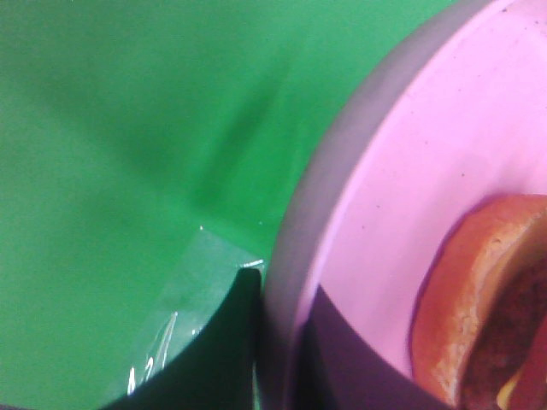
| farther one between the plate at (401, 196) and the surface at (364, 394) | The plate at (401, 196). |
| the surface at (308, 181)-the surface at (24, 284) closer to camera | The surface at (308, 181). |
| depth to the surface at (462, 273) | 146 mm. |
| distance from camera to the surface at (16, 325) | 188 mm. |
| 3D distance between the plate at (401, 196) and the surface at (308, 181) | 50 mm. |
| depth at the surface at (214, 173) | 242 mm. |
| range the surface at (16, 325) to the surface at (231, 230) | 114 mm. |
